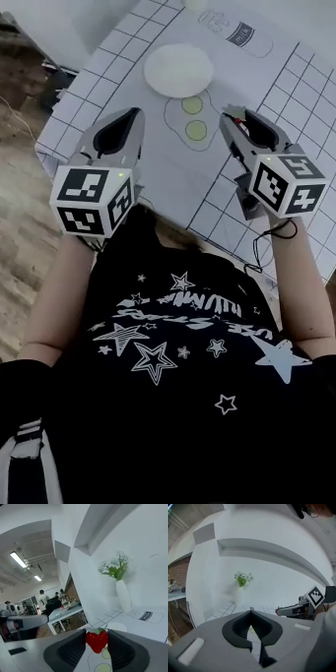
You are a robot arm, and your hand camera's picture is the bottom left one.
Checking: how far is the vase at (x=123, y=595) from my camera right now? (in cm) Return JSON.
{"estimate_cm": 37.7}

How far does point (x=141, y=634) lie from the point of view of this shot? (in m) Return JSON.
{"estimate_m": 0.177}

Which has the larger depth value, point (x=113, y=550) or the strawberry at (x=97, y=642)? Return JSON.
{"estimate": "point (x=113, y=550)"}

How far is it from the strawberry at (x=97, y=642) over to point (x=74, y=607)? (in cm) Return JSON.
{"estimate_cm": 123.8}

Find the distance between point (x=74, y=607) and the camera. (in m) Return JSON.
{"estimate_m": 1.272}

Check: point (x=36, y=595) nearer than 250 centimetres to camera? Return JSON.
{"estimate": false}

